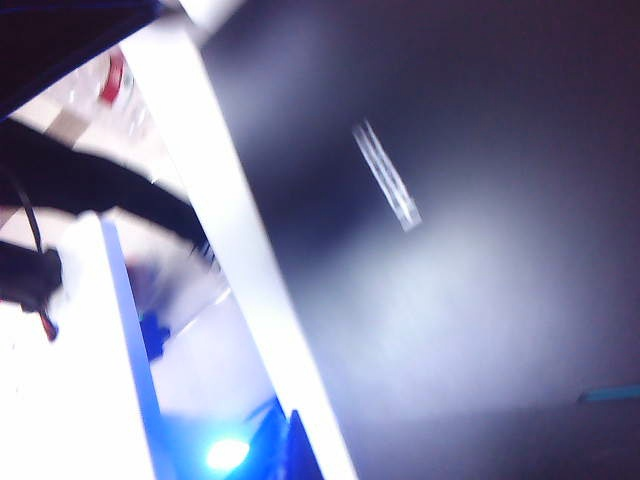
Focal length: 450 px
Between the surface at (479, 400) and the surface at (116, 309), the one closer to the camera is the surface at (479, 400).
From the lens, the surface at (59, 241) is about 49.7 cm away.
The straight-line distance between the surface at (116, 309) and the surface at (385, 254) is 31.3 cm.
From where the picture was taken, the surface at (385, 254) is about 20.1 cm away.
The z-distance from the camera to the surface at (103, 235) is 46.3 cm.
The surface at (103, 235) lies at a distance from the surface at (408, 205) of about 37.2 cm.
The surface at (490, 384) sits 16.7 cm from the camera.
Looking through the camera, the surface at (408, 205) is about 19.9 cm away.
